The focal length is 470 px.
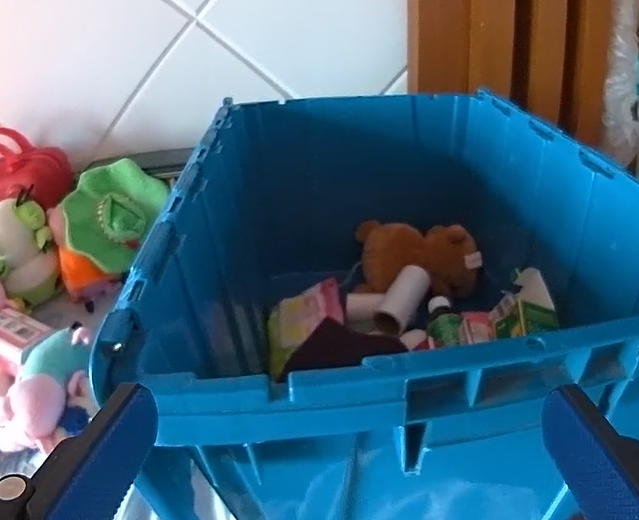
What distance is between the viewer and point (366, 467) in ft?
0.778

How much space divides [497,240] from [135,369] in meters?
0.533

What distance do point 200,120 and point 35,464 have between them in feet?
2.350

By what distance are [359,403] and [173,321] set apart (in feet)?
0.418

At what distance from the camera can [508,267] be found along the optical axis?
0.575 metres

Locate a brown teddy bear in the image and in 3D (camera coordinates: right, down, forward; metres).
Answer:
[413,248], at (0.136, -0.016, 0.668)

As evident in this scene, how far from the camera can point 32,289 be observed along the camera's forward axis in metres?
0.702

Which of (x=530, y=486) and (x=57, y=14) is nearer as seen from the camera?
(x=530, y=486)

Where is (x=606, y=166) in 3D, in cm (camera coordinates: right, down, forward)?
(26.7, -8.7, 37.2)

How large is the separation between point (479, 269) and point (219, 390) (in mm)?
544

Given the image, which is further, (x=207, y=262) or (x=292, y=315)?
(x=292, y=315)

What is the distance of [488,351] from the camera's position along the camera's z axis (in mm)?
195

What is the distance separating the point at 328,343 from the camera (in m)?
0.458

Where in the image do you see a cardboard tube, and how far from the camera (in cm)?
(398, 298), 59.1 cm

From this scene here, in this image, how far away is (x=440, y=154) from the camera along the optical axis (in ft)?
2.323

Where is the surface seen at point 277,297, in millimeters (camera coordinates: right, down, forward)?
(-65, 58, 722)

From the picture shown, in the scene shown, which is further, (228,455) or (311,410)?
(228,455)

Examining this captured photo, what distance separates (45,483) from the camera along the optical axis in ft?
0.226

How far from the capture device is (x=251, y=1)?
2.699ft
